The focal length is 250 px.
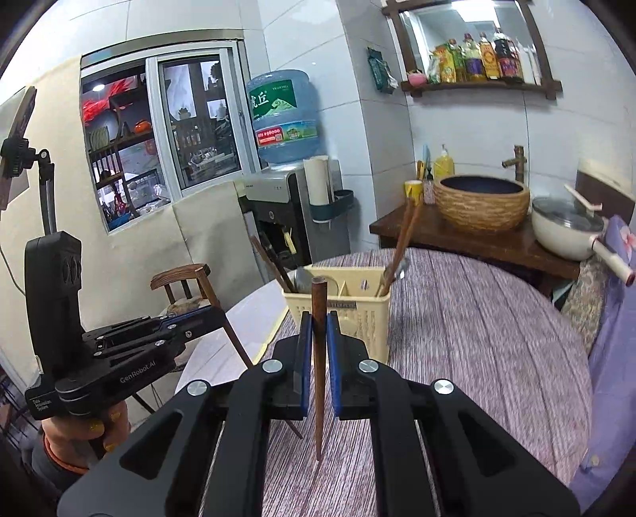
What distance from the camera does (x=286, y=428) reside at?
281 millimetres

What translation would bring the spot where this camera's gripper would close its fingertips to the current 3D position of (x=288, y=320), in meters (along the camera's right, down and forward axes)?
(-0.065, 0.097, 0.371)

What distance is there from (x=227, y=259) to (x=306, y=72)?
90.8cm

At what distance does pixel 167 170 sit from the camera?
0.809 m

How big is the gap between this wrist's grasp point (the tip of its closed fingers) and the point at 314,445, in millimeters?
244

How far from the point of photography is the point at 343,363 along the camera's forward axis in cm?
8.2

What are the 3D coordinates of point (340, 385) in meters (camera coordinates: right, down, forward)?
(0.007, 0.042, 0.073)

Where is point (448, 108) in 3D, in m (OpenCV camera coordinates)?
(0.587, -0.670, 0.844)

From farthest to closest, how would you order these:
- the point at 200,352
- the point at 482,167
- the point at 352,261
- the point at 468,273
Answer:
the point at 482,167 → the point at 352,261 → the point at 468,273 → the point at 200,352

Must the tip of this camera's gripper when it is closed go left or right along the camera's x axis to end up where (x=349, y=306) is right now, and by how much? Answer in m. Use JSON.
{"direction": "right", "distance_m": 0.037}

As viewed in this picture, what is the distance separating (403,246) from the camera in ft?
0.818

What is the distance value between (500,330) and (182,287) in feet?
3.251

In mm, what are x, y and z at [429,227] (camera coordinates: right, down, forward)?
(388, -102, 795)

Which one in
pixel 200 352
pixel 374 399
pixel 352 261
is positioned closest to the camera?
pixel 374 399

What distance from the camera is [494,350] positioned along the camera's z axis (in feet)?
1.018

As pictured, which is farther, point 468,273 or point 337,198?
point 337,198

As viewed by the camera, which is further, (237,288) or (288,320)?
(237,288)

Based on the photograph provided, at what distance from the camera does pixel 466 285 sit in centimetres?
48.1

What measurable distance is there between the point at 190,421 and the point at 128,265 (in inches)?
39.19

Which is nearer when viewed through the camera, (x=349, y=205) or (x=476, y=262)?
(x=476, y=262)

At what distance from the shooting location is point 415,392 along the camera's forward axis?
0.224ft

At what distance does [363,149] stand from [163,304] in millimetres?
1022

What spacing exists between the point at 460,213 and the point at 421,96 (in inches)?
26.11

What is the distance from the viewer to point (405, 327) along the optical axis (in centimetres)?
41.8

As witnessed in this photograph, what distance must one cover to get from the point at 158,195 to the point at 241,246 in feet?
1.529

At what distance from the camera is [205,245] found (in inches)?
38.51

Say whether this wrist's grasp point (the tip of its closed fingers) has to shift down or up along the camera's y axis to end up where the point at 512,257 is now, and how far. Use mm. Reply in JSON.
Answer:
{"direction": "up", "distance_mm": 33}
